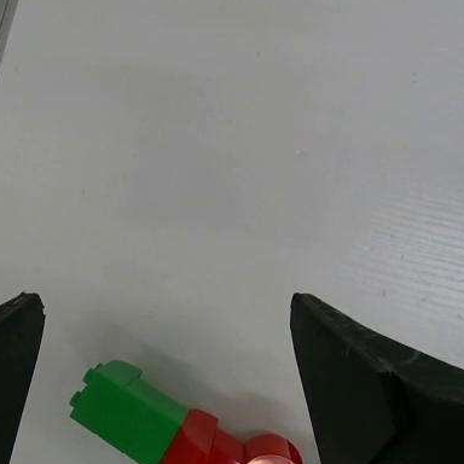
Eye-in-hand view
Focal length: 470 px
Operator: How far does the TCP still need to travel forward to reach the level of the studded green brick seen at x=120, y=407?
Robot: Around 1.7 cm.
Operator: Give the horizontal offset in the image from the fingertips to the studded green brick seen at x=120, y=407.
Robot: 2.8 cm to the left.
